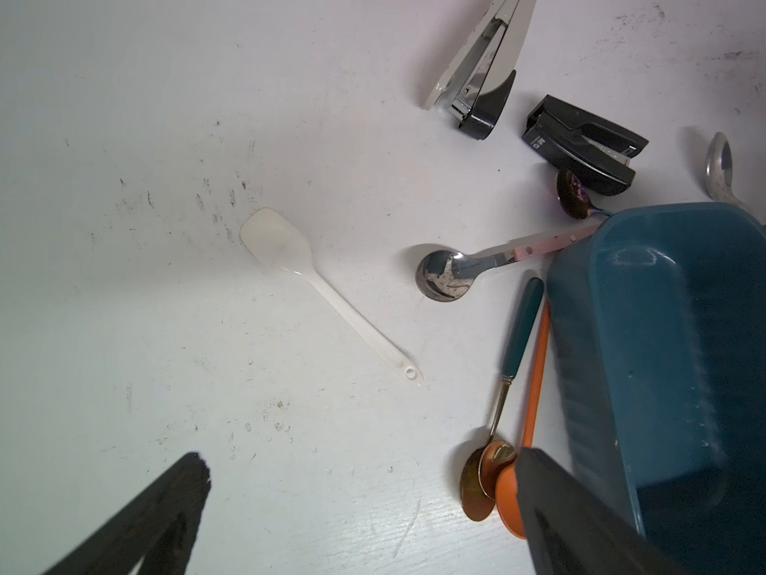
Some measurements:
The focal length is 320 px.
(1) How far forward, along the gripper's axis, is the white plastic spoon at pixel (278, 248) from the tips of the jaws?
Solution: 18 centimetres
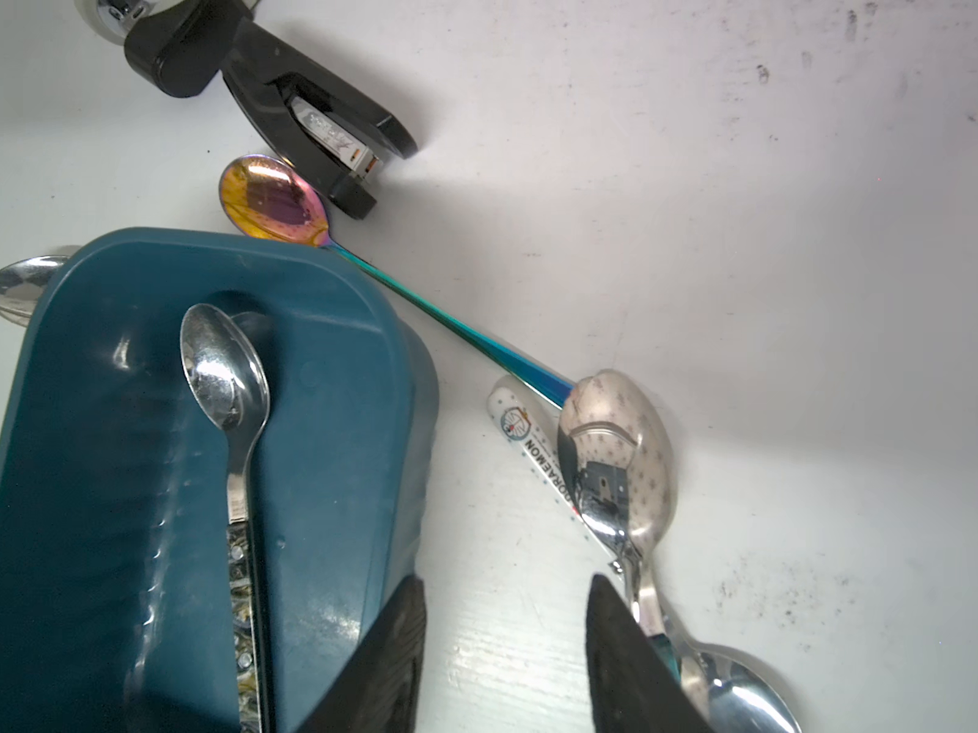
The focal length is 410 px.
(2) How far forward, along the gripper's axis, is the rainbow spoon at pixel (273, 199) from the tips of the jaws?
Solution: 15 centimetres
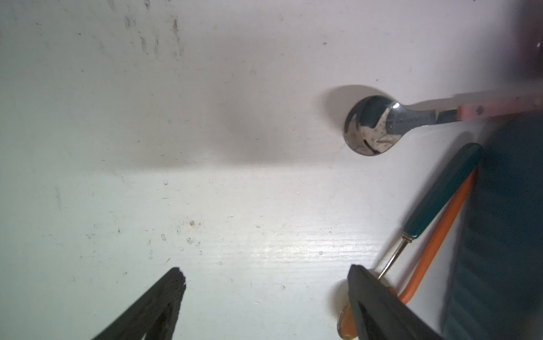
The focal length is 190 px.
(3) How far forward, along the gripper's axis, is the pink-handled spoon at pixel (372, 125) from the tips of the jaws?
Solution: 6 centimetres
